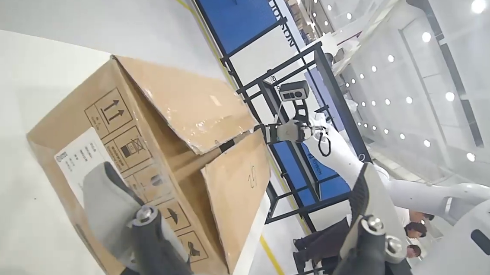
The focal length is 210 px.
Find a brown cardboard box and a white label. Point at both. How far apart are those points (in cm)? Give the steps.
Brown cardboard box: pixel (162, 124), depth ≈ 20.1 cm
White label: pixel (85, 153), depth ≈ 20.1 cm
Offset in the image plane ≈ 8.6 cm
Depth offset = 20.1 − 20.1 = 0.0 cm
Total distance = √(offset in the image plane² + depth offset²) = √(8.6² + 0.0²) = 8.6 cm
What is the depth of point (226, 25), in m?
3.07
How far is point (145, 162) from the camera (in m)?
0.19
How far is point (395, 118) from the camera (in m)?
5.81
